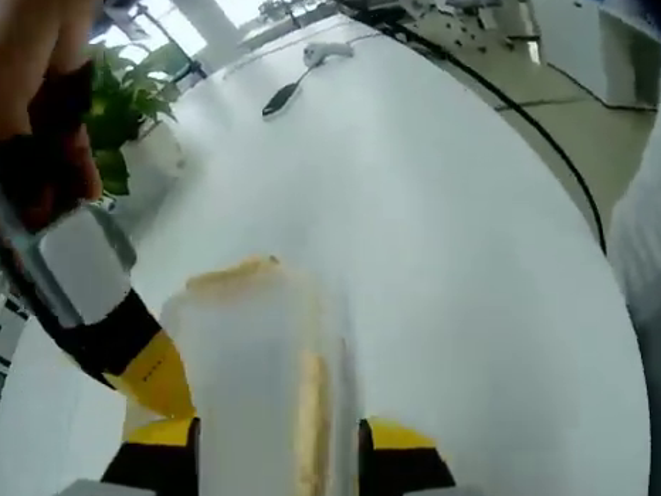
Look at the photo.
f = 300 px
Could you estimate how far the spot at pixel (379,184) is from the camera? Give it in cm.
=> Approx. 27.8cm.
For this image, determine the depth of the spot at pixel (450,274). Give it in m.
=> Approx. 0.195m.
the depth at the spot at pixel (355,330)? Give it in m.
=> Approx. 0.196m.
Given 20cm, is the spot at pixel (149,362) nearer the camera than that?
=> Yes.
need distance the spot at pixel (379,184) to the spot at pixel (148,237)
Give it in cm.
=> Approx. 36.0cm.
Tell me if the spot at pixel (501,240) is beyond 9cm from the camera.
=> Yes.
